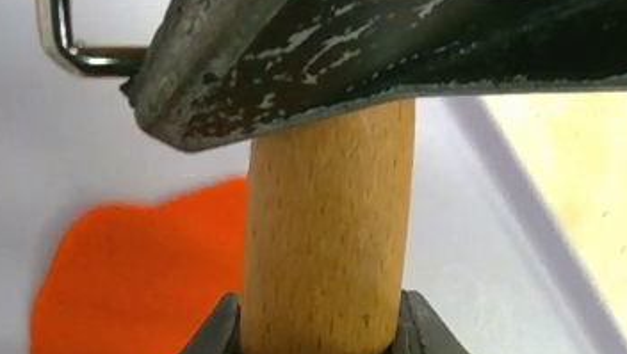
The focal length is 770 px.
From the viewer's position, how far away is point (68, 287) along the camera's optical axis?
0.624 feet

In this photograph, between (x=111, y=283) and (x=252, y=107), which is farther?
(x=111, y=283)

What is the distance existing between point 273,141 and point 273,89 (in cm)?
2.4

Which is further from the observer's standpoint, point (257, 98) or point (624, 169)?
point (624, 169)

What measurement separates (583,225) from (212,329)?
204 mm

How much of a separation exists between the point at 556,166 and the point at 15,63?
0.19m

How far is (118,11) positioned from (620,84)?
158 mm

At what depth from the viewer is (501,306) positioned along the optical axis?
0.846ft

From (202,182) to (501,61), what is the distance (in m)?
0.14

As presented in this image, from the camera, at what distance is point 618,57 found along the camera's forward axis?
77 mm

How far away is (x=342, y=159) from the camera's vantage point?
101 millimetres

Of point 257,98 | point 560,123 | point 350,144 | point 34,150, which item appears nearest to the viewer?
point 257,98

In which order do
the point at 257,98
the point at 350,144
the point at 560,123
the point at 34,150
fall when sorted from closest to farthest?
1. the point at 257,98
2. the point at 350,144
3. the point at 34,150
4. the point at 560,123

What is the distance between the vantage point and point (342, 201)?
103mm

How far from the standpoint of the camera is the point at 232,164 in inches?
8.57

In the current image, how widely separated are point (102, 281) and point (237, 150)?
53mm

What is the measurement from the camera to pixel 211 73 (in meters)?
0.07

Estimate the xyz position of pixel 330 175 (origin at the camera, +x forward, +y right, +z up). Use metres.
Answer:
(0.102, 0.002, 0.000)

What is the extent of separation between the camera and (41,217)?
191 millimetres

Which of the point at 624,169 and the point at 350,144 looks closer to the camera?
the point at 350,144

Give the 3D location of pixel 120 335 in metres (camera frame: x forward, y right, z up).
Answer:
(0.194, -0.049, -0.040)

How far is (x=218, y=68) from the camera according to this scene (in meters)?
0.07

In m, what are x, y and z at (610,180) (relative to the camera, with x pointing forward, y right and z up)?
(0.297, 0.116, -0.001)
